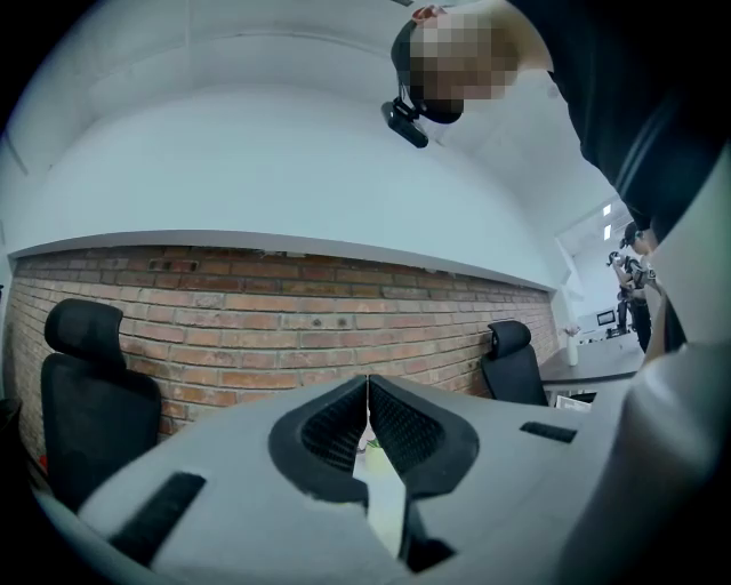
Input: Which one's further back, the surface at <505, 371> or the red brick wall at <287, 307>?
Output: the surface at <505, 371>
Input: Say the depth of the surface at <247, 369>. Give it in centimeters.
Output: 42.9 cm
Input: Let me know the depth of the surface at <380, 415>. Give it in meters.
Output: 0.090 m
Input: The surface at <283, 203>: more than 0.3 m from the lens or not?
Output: yes
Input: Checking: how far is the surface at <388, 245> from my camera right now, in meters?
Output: 0.589 m
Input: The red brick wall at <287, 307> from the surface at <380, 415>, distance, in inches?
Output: 20.5 in
